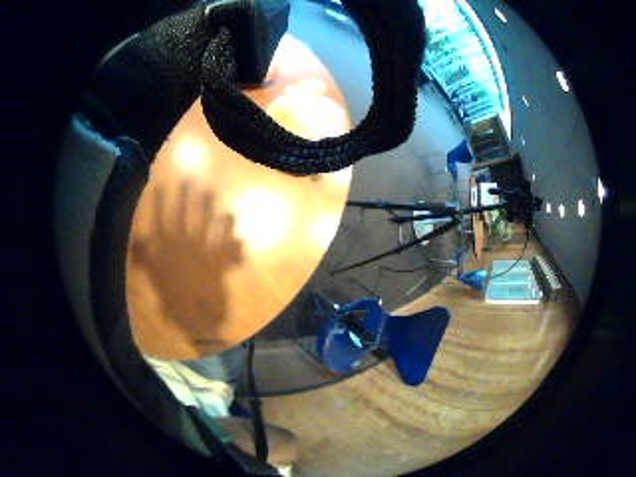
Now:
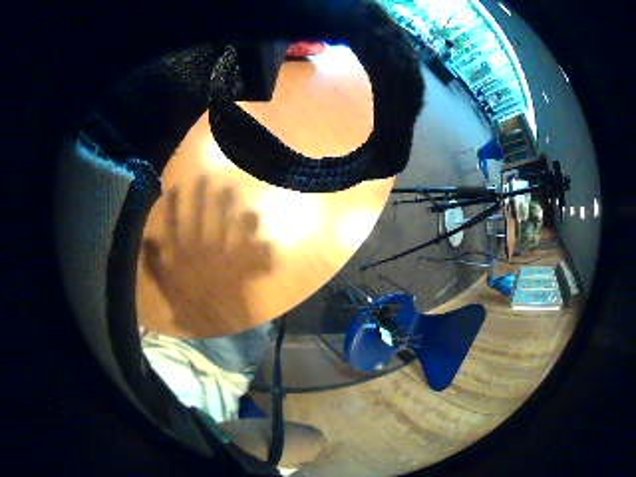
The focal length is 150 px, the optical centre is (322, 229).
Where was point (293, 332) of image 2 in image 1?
[265, 339]
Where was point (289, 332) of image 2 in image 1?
[261, 340]
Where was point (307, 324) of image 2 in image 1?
[280, 330]
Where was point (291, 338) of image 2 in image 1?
[264, 345]
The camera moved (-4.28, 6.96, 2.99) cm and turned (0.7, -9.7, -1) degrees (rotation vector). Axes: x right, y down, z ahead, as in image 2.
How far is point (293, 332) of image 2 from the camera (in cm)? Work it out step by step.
In image 1: (265, 339)
Lens distortion: too large to triangulate
Depth: about 99.0 cm
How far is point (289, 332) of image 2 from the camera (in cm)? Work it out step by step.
In image 1: (261, 340)
Lens distortion: too large to triangulate
Depth: about 98.2 cm
